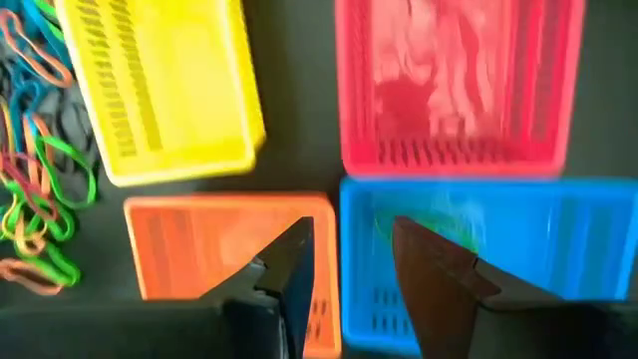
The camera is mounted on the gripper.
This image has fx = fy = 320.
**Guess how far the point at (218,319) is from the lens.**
approximately 1.4 in

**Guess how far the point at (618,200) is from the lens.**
approximately 6.6 in

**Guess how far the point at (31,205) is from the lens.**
approximately 12.3 in

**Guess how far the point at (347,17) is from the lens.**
approximately 6.7 in

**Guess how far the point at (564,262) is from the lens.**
approximately 8.4 in

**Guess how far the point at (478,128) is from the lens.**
approximately 8.5 in

